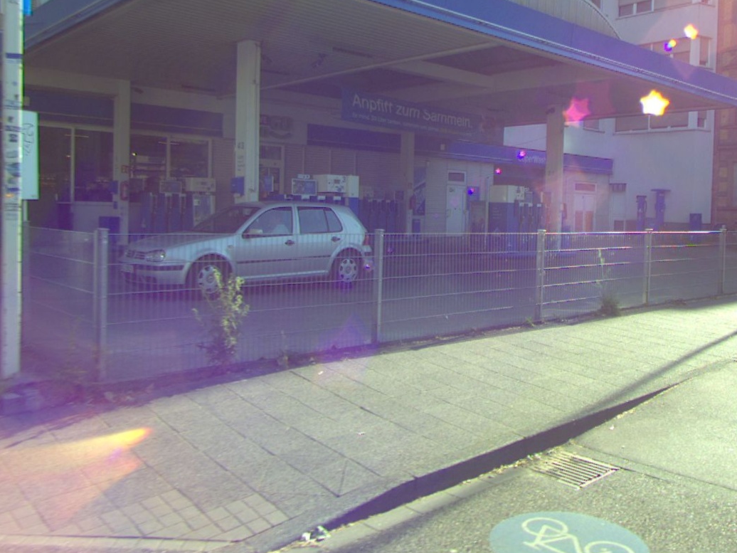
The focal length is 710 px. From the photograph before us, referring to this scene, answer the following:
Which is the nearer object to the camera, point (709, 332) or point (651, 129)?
point (709, 332)

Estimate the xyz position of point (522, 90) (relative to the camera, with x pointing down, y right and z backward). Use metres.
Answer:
(-4.80, 4.16, -18.48)

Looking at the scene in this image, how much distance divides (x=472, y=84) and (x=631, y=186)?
18761 mm

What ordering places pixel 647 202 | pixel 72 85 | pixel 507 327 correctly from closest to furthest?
1. pixel 507 327
2. pixel 72 85
3. pixel 647 202

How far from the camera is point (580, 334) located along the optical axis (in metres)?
7.43

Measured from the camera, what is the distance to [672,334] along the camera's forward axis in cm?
758

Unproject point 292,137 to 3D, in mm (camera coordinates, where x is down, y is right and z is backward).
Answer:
(-4258, -2401, -22451)

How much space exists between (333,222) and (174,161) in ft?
47.0

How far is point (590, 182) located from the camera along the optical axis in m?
33.9

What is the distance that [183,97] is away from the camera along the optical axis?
20.0m

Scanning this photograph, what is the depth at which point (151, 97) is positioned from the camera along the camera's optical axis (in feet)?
63.9

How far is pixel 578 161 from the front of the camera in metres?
32.7

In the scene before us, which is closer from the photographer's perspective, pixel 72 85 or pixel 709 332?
pixel 709 332

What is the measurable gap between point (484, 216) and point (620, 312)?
9668 millimetres

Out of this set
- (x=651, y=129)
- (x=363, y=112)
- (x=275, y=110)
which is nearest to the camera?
(x=363, y=112)

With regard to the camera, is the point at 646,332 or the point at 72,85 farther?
the point at 72,85

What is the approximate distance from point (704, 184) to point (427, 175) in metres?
14.4

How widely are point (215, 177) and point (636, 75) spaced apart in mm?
11454

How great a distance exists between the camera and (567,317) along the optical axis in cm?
828

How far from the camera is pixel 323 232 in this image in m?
11.5

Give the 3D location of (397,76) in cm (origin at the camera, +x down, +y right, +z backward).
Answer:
(-515, 78, -1860)

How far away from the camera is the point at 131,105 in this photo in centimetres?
1916

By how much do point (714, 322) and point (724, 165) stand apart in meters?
27.1
